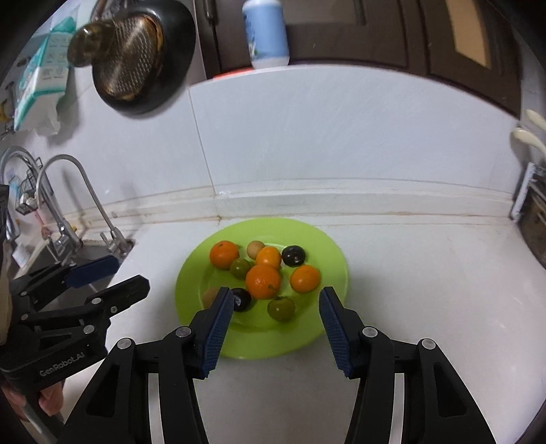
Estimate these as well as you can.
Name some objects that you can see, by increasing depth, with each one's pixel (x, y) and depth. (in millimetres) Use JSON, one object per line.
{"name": "green plate", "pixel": [252, 334], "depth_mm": 204}
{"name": "green fruit", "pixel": [281, 309], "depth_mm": 209}
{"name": "black round fruit", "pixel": [242, 299], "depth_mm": 223}
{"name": "orange fruit", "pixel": [262, 281], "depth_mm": 226}
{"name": "orange fruit", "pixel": [305, 278], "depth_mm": 231}
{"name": "brown round fruit", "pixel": [208, 296], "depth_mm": 236}
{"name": "green fruit", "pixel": [239, 268], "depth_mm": 258}
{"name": "orange fruit", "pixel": [270, 255], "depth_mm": 260}
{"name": "black round fruit", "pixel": [293, 256], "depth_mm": 262}
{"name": "orange fruit", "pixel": [221, 255], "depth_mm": 270}
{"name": "brown round fruit", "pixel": [254, 247], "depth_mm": 281}
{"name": "metal faucet", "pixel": [118, 243], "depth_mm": 353}

